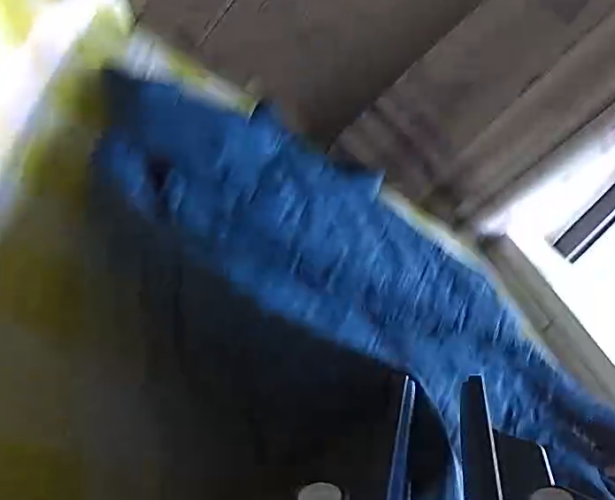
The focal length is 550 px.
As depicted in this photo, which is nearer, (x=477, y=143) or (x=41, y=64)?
(x=41, y=64)

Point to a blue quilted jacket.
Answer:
(296, 240)

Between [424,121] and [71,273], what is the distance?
1.16 meters

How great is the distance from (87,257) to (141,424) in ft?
0.36

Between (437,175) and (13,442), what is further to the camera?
(437,175)

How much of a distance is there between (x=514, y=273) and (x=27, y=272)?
0.93 metres

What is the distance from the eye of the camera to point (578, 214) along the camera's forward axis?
4.551 feet

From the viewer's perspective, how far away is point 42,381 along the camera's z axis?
22.2 centimetres

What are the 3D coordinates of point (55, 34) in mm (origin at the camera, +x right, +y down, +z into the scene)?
(-223, -176, 403)

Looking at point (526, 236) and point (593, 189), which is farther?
point (593, 189)

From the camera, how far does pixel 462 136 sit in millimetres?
1257

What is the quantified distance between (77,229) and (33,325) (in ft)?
0.27

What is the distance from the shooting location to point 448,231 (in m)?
1.03

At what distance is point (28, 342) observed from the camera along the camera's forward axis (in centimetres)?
23.2

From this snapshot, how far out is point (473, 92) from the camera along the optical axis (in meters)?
1.27

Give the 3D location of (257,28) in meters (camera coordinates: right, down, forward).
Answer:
(-0.156, -0.579, 1.369)

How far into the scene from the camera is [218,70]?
1.41 metres

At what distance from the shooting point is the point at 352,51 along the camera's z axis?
4.857ft
